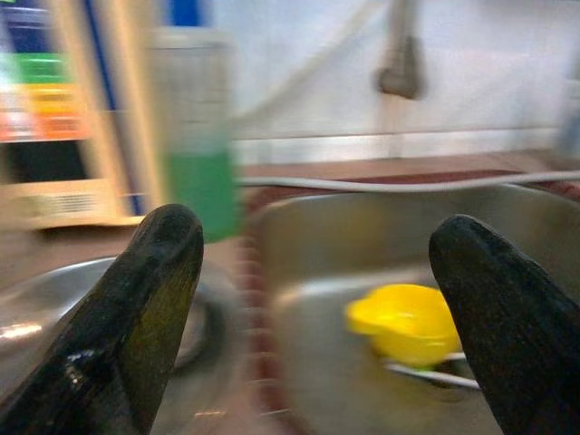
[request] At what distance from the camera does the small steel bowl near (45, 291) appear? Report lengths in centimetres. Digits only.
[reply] 22.5
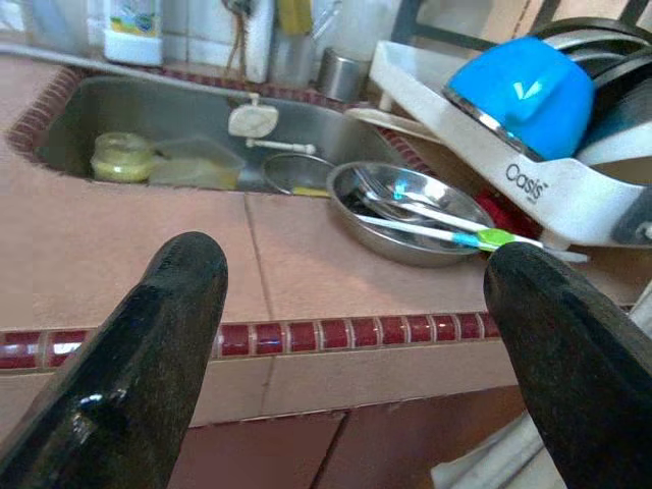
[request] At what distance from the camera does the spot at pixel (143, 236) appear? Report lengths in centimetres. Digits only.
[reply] 26.7
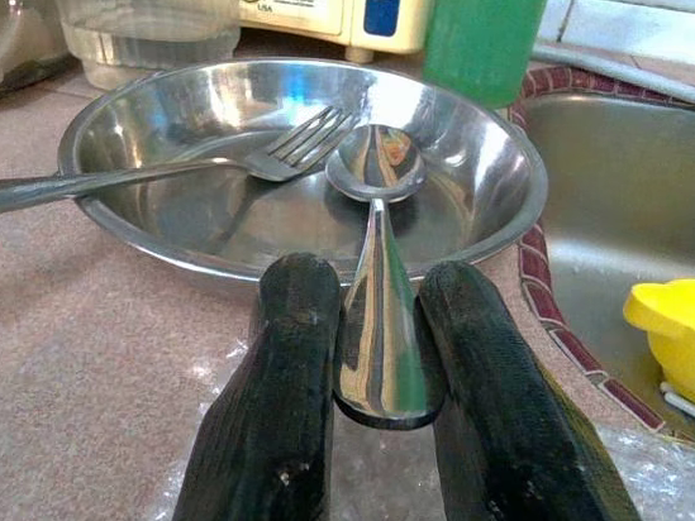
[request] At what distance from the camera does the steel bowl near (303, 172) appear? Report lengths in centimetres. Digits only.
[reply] 22.7
